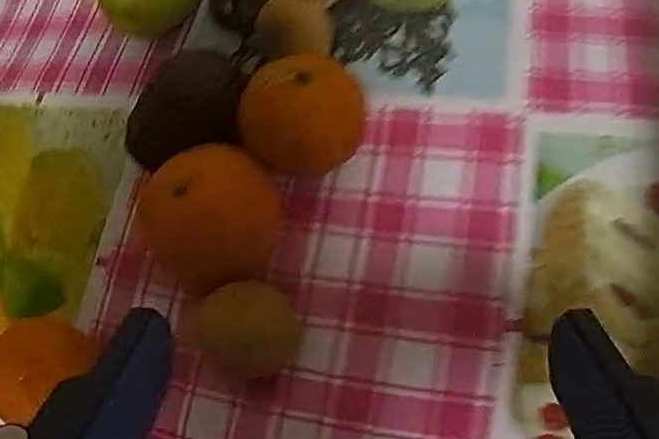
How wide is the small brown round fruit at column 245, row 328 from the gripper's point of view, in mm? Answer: 26 millimeters.
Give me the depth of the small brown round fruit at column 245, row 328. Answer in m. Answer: 0.143 meters.
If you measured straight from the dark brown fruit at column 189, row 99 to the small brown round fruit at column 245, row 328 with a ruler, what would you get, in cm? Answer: 6.8 centimeters.
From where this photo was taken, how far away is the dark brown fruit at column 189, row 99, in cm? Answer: 17.1 centimeters.
